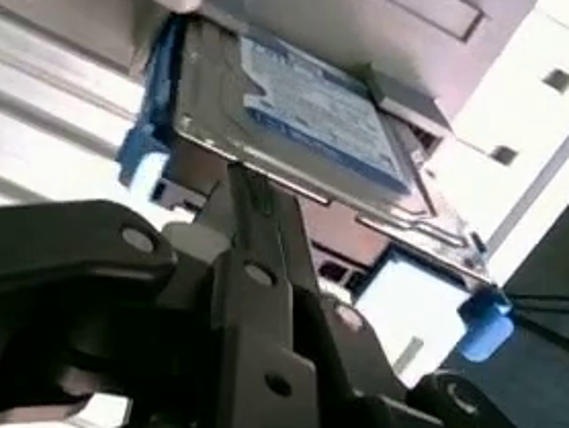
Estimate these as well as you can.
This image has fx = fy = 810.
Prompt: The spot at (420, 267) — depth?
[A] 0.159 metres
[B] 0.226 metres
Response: [B]

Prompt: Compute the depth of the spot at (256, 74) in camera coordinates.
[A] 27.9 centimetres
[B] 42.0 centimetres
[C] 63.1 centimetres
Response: [A]

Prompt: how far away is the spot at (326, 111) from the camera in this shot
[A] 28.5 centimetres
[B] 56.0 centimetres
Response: [A]

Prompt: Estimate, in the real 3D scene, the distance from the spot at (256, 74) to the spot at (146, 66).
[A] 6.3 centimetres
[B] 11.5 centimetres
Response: [A]

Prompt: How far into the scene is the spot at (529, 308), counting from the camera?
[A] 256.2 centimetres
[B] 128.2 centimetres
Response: [B]

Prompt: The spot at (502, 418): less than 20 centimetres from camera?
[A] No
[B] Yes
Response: [B]

